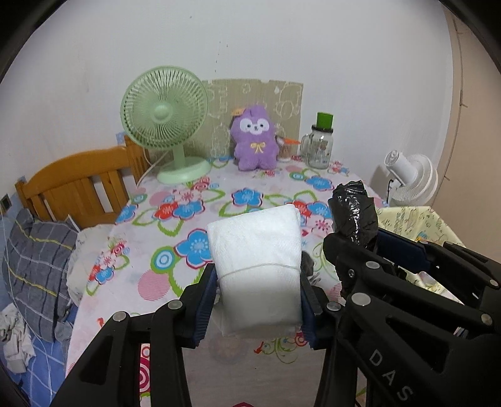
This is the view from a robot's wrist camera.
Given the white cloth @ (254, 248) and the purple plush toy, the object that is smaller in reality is the white cloth.
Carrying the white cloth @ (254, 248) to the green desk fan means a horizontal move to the left in the frame.
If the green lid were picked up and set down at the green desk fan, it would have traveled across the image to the left.
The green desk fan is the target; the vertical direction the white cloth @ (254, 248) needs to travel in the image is up.
